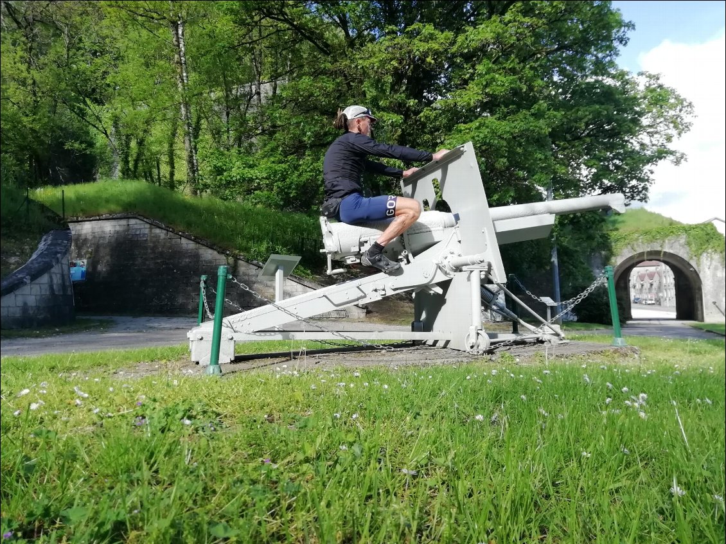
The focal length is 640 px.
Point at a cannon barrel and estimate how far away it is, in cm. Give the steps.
Location: (560, 206)
Edge pixels: (491, 213), (624, 200)
Apparent size = √((624 − 491)² + (213 − 200)²) = 134 px
Physical size ≈ 103.7 cm
Depth = focal length × physical size ÷ apparent size = 640 × 103.7 ÷ 134 = 495.3 cm
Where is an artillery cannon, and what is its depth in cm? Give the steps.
Location: (427, 265)
Edge pixels: (191, 349), (623, 196)
Apparent size = √((623 − 191)² + (349 − 196)²) = 458 px
Physical size ≈ 342.2 cm
Depth = focal length × physical size ÷ apparent size = 640 × 342.2 ÷ 458 = 478.2 cm
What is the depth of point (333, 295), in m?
4.407
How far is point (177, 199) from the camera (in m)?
2.236
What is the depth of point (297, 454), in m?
2.161
